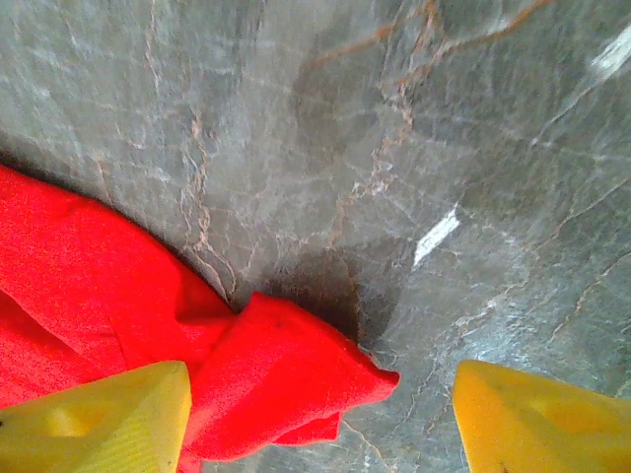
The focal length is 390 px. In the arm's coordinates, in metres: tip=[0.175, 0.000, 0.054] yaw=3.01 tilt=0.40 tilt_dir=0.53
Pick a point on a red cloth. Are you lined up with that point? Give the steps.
Red cloth: pixel (100, 303)
Spot straight below the gripper: (363, 261)
Error right in the picture ≈ -0.105 m
Error up in the picture ≈ -0.037 m
Picture right, in the arm's axes = (cos(yaw), sin(yaw)) = (cos(3.01), sin(3.01)) = (-0.991, 0.131)
Picture up, in the arm's axes = (-sin(yaw), cos(yaw)) = (-0.131, -0.991)
Move = error right × picture right + error up × picture up = -0.105 × (-0.991, 0.131) + (-0.037) × (-0.131, -0.991) = (0.109, 0.023) m
Target = tip + move = (0.175, 0.000) + (0.109, 0.023) = (0.284, 0.023) m
Distance to move = √(0.109² + 0.023²) = 0.111 m
Lined up (within 0.02 m)? 0.111 ≥ 0.02, so no
